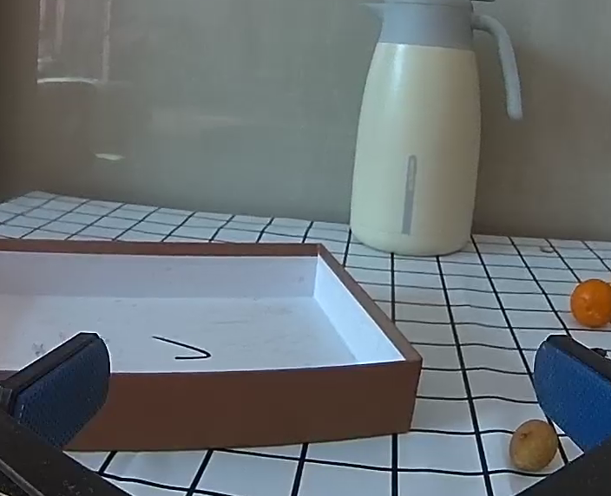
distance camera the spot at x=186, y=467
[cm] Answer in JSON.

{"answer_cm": 31.7}

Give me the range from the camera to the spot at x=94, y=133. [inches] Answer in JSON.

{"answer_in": 32.8}

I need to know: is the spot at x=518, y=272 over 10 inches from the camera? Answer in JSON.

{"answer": true}

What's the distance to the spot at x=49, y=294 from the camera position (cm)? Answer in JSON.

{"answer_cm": 49.9}

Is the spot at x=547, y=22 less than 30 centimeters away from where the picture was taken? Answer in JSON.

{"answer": false}

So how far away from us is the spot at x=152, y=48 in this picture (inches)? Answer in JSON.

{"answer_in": 31.3}

